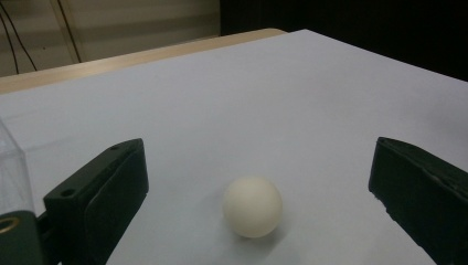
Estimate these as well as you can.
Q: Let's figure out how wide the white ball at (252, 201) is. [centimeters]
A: 3.7 centimeters
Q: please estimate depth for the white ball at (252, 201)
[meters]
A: 0.145 meters
